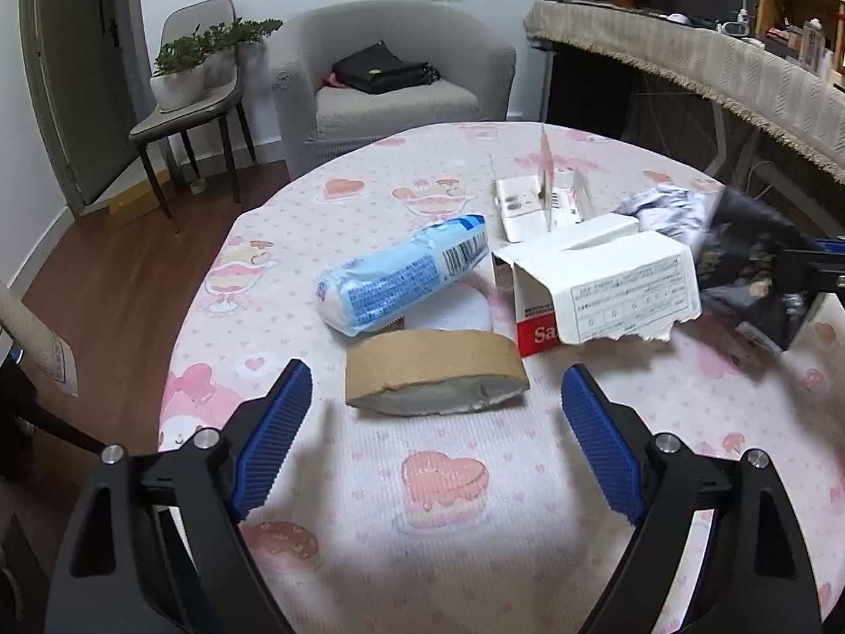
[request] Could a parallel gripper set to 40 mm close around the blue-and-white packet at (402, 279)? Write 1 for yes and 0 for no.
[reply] 1
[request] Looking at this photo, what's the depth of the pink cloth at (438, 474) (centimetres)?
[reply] 11.4 cm
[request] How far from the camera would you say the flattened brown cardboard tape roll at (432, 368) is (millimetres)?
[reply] 113 mm
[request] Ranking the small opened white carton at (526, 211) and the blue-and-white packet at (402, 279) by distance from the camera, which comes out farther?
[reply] The small opened white carton
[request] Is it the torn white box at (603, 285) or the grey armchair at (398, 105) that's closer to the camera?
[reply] The torn white box
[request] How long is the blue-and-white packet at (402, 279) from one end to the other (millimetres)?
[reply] 77 mm
